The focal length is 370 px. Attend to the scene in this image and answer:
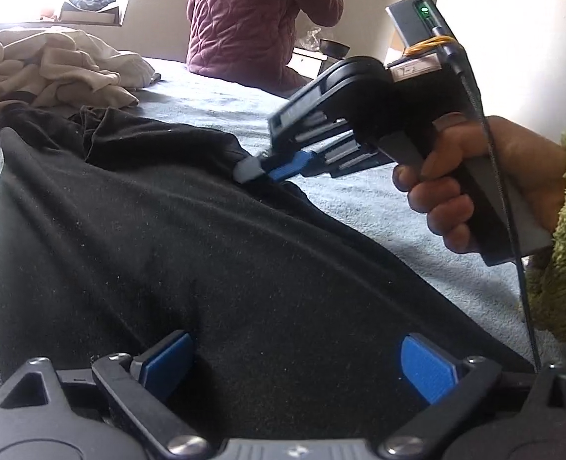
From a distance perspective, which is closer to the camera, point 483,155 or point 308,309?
point 308,309

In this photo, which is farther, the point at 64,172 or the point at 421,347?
the point at 64,172

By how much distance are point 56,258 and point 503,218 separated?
0.251m

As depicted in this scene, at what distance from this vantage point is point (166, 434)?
0.062 meters

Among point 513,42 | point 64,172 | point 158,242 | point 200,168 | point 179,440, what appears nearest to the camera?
point 179,440

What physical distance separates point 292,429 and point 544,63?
5.629 feet

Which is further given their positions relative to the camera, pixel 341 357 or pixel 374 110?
pixel 374 110

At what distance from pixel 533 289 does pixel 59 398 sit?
26.2 centimetres

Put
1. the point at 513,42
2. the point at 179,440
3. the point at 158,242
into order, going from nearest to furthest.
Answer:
1. the point at 179,440
2. the point at 158,242
3. the point at 513,42

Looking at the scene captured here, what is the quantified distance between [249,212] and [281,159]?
0.207ft

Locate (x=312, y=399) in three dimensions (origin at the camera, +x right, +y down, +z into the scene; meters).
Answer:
(0.011, 0.066, 0.133)

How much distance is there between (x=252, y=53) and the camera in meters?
1.090

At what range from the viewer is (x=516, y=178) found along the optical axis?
0.635 ft

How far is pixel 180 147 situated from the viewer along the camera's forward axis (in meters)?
0.315

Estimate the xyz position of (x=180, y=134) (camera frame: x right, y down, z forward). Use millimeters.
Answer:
(-92, -86, 316)

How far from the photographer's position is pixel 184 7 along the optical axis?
179.5cm

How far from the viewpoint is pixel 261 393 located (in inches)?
5.21

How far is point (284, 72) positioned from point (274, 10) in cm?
22.1

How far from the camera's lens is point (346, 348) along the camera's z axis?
15.5 centimetres

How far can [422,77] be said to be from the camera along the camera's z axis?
198 millimetres

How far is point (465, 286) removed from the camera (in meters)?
0.268

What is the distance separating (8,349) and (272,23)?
1.185m

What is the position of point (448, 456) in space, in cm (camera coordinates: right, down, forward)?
(2.9, 3.9, 5.1)
